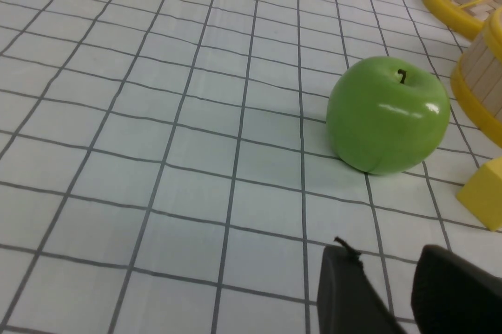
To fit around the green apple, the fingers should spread 7.6cm.
